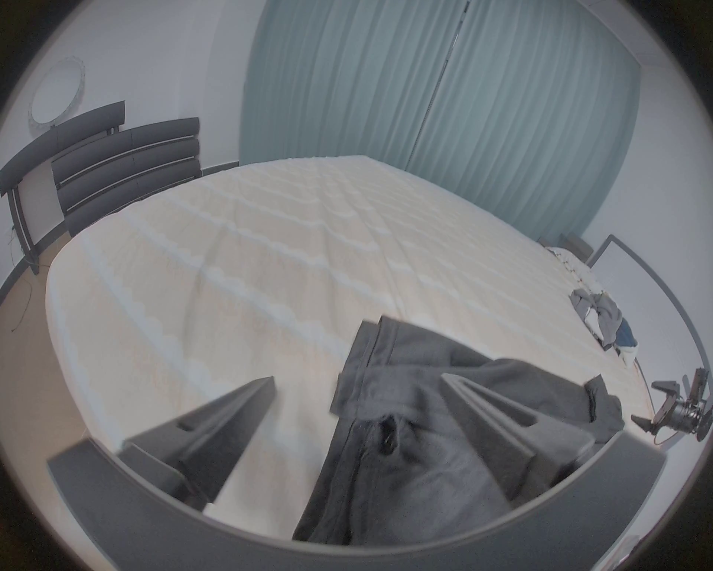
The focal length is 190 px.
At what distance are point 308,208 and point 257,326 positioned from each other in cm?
24.4

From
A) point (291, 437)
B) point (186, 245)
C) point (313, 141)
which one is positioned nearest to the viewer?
point (291, 437)

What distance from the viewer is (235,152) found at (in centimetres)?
164.9

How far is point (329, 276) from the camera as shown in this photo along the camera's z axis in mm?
208

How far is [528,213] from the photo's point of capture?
3.809ft

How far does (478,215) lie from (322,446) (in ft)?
3.20

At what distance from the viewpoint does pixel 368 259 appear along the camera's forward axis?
25.1 cm

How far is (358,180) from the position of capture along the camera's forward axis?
1.789 feet

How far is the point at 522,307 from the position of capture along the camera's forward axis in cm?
29.0

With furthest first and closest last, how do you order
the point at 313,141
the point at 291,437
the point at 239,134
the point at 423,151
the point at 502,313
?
the point at 239,134 > the point at 313,141 > the point at 423,151 > the point at 502,313 > the point at 291,437

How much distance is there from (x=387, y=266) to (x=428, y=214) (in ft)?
1.08

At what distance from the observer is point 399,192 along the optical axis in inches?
22.81

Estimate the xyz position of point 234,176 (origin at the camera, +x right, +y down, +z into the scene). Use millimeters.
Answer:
(-274, -248, 354)

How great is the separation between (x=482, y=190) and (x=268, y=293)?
1629 mm

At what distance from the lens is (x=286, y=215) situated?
0.29 m

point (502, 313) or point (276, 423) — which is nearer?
point (276, 423)

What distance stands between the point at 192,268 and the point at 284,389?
0.15 metres

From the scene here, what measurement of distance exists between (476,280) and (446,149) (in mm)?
1335

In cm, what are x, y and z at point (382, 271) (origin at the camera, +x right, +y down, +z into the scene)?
(3.4, -1.9, 24.1)

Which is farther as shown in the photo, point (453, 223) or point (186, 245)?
point (453, 223)

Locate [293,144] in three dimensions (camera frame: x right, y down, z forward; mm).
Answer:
(-572, -1302, 1485)

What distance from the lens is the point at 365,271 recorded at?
0.761 feet

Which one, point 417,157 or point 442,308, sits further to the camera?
point 417,157
